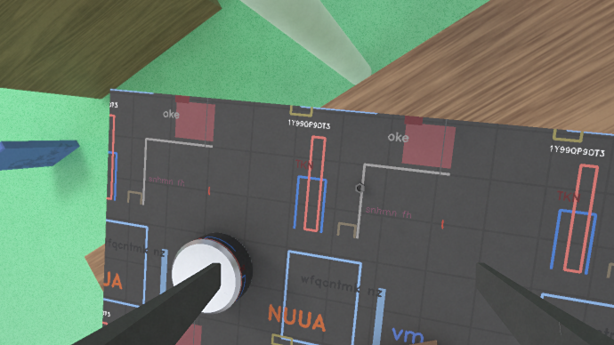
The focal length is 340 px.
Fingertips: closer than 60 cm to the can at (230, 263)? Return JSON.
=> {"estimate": true}
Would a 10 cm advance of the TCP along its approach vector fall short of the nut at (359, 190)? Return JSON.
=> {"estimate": true}
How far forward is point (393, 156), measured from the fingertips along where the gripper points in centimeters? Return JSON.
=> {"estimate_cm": 21.7}
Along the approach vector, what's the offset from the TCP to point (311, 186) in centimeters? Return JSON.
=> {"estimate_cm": 23.7}
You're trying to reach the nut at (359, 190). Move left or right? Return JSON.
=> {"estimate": "right"}
